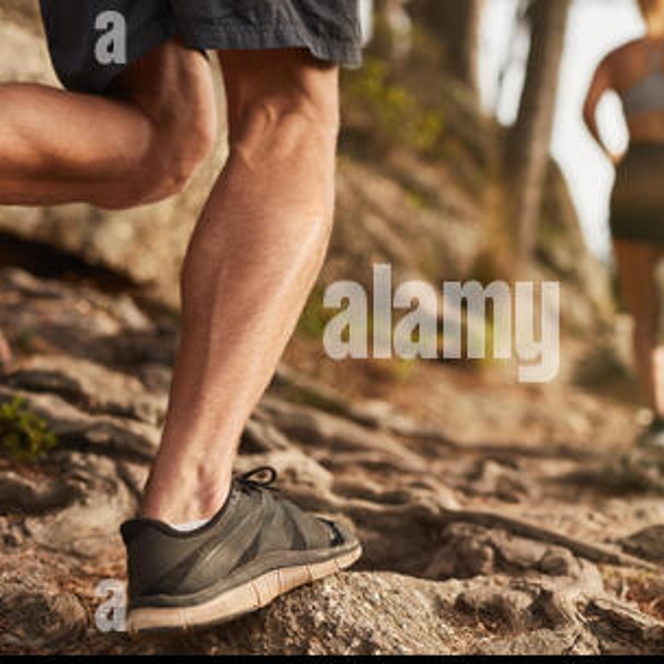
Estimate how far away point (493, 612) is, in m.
1.734
